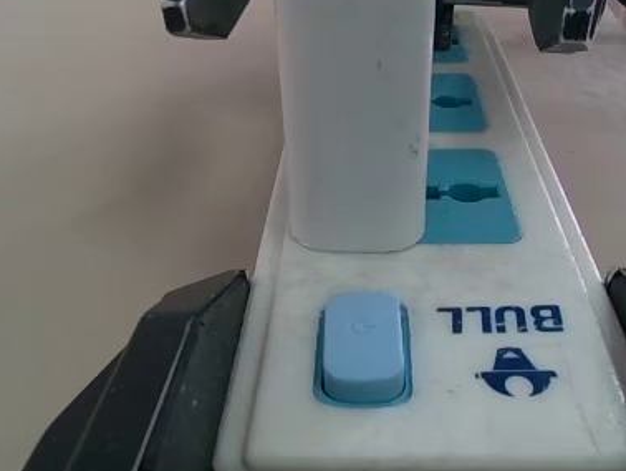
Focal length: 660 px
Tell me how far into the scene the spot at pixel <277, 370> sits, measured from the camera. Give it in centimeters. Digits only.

9

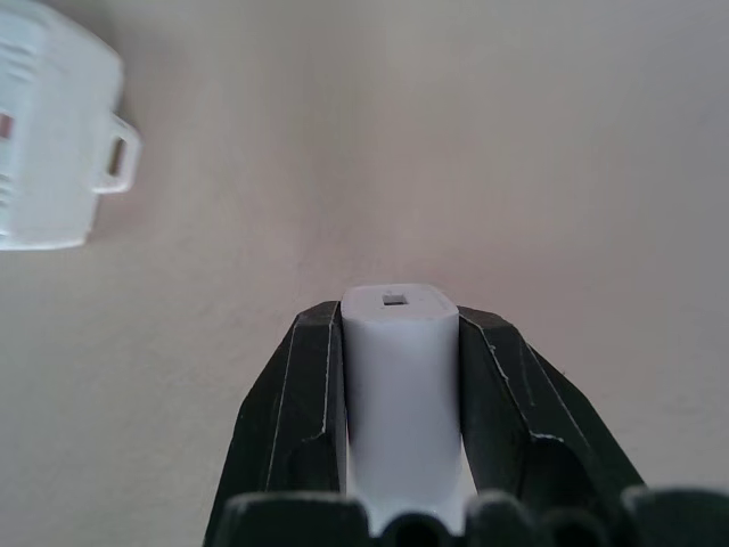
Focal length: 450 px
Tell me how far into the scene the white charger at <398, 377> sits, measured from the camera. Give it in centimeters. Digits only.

8

